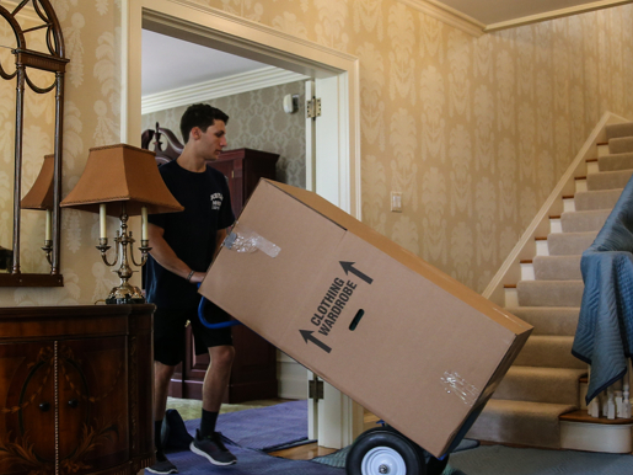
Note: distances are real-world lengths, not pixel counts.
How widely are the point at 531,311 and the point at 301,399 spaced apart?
5.77ft

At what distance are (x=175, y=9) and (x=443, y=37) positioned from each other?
6.94 ft

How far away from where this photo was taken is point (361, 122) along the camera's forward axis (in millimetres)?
4007

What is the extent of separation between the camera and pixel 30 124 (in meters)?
2.56

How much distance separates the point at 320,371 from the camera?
2.30 metres

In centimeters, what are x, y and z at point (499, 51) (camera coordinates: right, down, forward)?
(123, -125, 526)

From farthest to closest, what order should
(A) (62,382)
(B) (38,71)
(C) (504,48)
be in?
1. (C) (504,48)
2. (B) (38,71)
3. (A) (62,382)

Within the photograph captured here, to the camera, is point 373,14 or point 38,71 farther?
point 373,14

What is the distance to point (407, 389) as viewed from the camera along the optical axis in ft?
7.47

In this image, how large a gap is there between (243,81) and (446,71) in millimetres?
2039

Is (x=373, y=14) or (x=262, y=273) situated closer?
(x=262, y=273)

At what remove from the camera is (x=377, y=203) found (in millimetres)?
4096

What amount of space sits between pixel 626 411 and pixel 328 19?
236 centimetres

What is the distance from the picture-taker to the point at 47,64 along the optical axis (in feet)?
8.51

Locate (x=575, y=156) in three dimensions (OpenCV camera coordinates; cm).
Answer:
(208, -65, 631)

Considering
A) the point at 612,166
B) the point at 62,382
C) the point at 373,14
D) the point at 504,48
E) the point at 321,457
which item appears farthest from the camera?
the point at 612,166

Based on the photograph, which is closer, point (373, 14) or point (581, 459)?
point (581, 459)

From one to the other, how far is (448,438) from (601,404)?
1803 mm

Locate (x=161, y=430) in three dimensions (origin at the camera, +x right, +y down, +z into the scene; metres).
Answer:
(-0.70, 0.87, 3.49)

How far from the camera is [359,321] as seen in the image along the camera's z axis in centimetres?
231

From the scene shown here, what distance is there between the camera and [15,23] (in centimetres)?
252

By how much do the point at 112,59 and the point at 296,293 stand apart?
46.4 inches

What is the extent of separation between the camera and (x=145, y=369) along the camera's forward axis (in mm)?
2447
